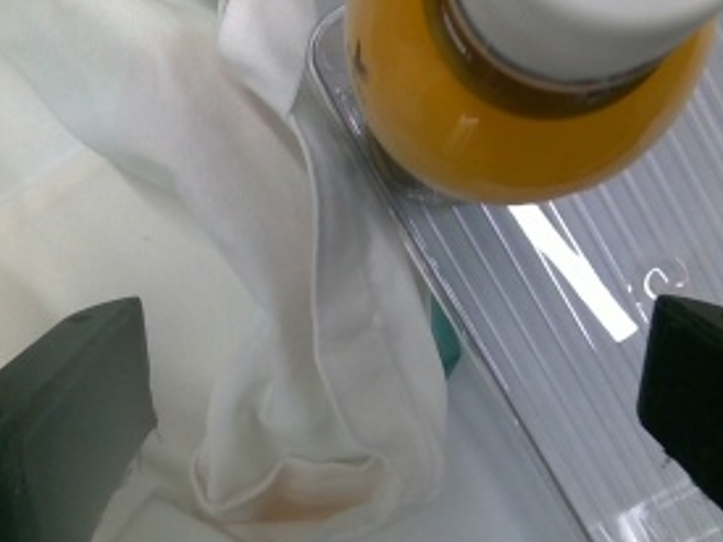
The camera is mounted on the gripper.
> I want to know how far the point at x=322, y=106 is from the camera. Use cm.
15.0
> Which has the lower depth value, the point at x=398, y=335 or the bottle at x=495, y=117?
bottle at x=495, y=117
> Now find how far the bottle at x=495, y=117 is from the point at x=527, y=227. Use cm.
14.2
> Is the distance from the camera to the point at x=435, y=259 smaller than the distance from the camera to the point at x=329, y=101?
Nope.
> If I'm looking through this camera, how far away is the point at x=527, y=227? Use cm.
22.5
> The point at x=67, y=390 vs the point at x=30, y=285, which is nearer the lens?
point at x=67, y=390
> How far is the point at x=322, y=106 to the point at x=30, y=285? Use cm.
16.0
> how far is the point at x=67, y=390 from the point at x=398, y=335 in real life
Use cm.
11.4
